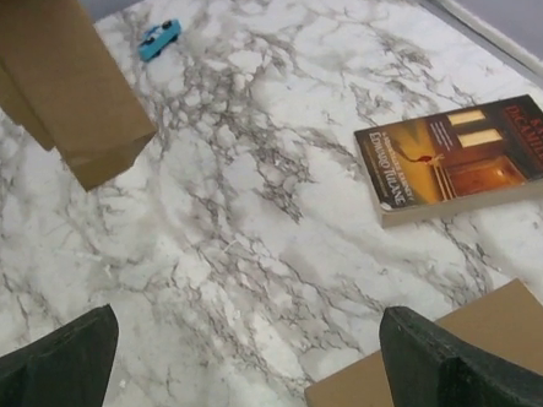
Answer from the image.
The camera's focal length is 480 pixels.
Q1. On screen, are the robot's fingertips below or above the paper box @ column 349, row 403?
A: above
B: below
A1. A

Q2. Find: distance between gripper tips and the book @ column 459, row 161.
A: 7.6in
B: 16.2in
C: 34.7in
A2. B

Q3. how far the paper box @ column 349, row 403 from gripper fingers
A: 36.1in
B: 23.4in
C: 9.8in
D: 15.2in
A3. C

